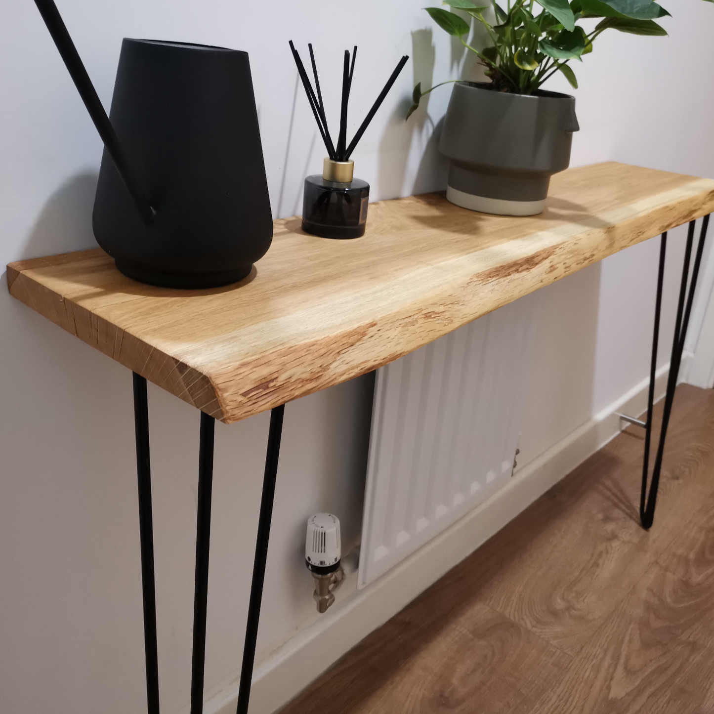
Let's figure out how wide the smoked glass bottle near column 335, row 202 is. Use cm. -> roughly 8 cm
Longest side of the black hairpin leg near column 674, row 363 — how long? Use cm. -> roughly 61 cm
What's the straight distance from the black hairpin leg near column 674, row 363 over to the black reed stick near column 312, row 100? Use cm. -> roughly 109 cm
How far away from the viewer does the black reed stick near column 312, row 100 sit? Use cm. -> roughly 121 cm
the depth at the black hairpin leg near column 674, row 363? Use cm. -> roughly 203 cm
